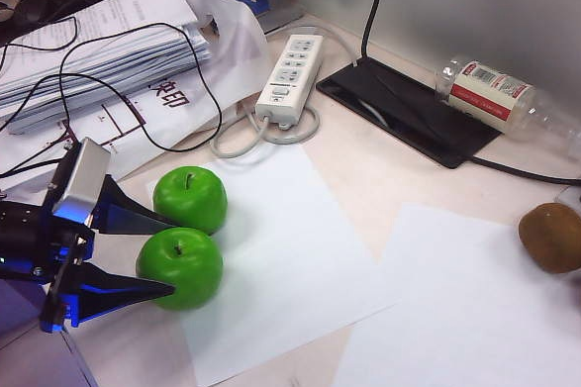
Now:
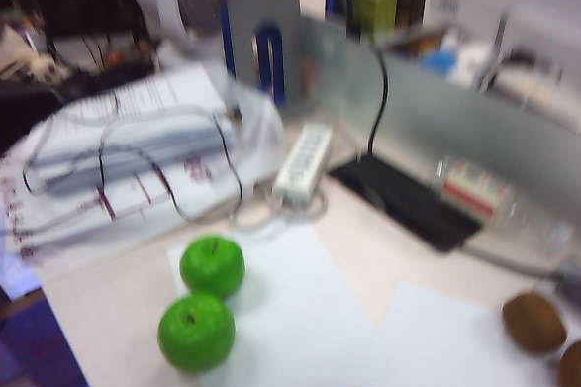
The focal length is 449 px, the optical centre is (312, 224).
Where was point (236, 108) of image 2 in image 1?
[211, 20]
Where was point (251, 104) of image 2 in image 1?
[227, 13]
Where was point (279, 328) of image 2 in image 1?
[269, 262]
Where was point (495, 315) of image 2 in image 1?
[511, 232]
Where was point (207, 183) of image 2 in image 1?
[182, 108]
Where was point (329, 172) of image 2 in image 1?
[320, 85]
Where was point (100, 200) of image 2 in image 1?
[66, 135]
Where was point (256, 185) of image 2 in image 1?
[239, 106]
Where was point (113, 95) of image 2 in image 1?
[72, 17]
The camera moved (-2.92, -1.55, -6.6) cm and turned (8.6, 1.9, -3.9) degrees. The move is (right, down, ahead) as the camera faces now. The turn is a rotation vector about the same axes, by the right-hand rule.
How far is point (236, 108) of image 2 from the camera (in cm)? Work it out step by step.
Same point in image 1: (211, 20)
Lens distortion: small
Corrected for the turn = (211, 20) rotated by (-8.6, -1.9, 3.9) degrees = (213, 89)
Parallax in x = 213 - 236 = -23 px
Pixels from centre = 213 - 312 = -99 px
Depth = (focal length * move right - pixels from centre * move ahead) / parallax = (449 * (-2.92) - (-99) * (-6.6)) / (-23) = (-1311.08 - 653.4) / (-23) = -1964.48 / (-23) = 85.4 cm
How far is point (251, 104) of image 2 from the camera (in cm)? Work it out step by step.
Same point in image 1: (227, 13)
Lens distortion: small
Corrected for the turn = (227, 13) rotated by (-8.6, -1.9, 3.9) degrees = (228, 84)
Parallax in x = 228 - 251 = -23 px
Pixels from centre = 228 - 312 = -84 px
Depth = (focal length * move right - pixels from centre * move ahead) / parallax = (449 * (-2.92) - (-84) * (-6.6)) / (-23) = (-1311.08 - 554.4) / (-23) = -1865.48 / (-23) = 81.1 cm
